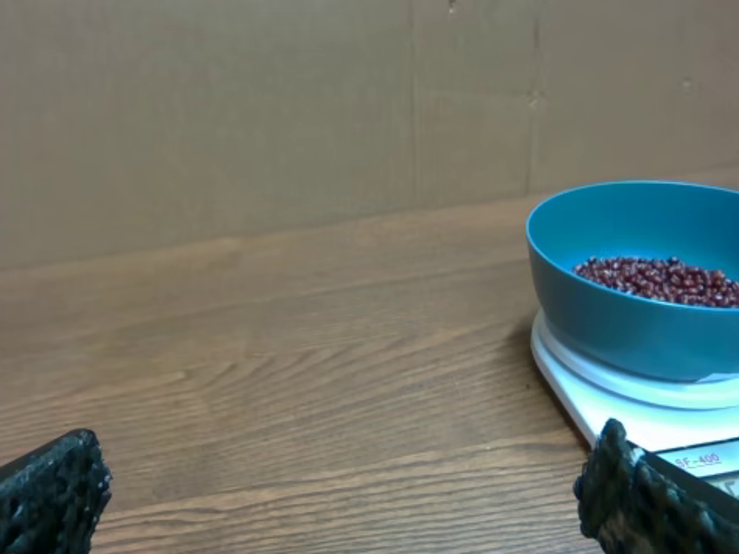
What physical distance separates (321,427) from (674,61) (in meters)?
0.593

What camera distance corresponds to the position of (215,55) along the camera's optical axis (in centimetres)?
51.7

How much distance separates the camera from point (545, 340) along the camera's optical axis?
33.9cm

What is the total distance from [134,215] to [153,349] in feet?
0.742

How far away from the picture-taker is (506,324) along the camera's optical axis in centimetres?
41.2

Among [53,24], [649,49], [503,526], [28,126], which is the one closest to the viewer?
[503,526]

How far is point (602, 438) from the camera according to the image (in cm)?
9.6

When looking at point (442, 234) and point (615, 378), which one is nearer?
point (615, 378)

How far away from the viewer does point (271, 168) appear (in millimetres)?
581

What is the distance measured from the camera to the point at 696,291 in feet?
1.116

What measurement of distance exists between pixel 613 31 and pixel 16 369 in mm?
691

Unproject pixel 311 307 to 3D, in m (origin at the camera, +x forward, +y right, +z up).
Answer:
(0.456, -0.052, -0.027)

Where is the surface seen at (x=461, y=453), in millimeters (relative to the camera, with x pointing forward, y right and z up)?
(303, 55, -105)

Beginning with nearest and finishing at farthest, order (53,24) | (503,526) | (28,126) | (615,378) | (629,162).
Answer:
(503,526)
(615,378)
(53,24)
(28,126)
(629,162)

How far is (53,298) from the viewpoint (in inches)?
20.05

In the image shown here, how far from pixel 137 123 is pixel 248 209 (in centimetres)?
14.9

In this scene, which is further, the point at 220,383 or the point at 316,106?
the point at 316,106

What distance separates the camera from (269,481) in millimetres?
294

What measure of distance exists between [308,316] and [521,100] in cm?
36.7

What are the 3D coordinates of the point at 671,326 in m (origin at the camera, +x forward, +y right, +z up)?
(0.251, 0.148, -0.024)

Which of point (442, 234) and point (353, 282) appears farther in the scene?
point (442, 234)

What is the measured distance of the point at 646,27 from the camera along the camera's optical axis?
58.0cm

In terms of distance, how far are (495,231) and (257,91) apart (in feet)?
0.983
